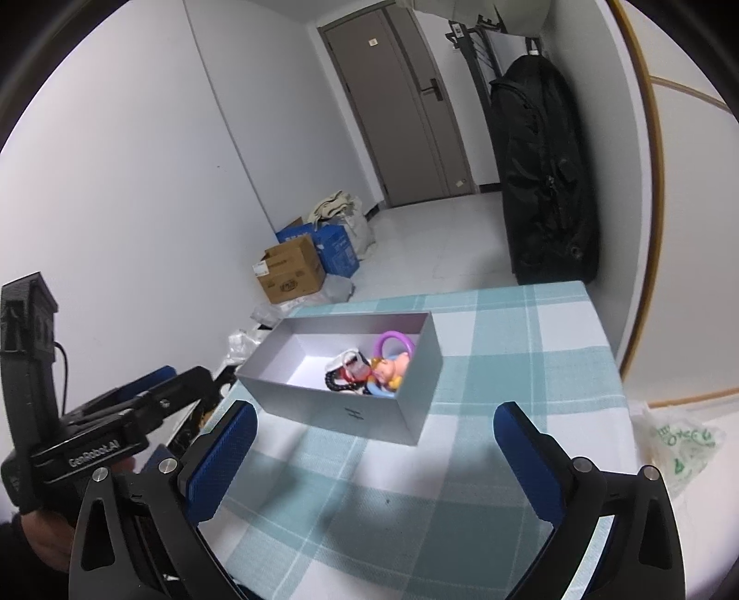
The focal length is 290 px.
Between the pink pig charm at pixel 395,367 and the black backpack at pixel 545,185, the one closer to the camera is the pink pig charm.
The camera sees the spot at pixel 433,272 at a depth of 131 cm.
From the look of it, the teal plaid tablecloth at pixel 416,499 is 17 cm from the camera.
